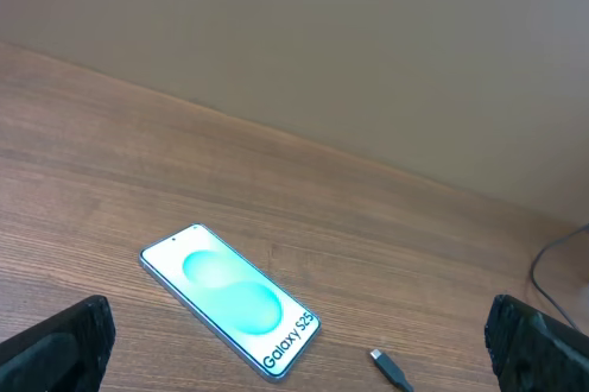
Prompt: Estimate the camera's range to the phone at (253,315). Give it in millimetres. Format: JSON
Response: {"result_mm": 302}

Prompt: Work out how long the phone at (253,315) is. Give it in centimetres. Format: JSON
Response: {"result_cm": 14.7}

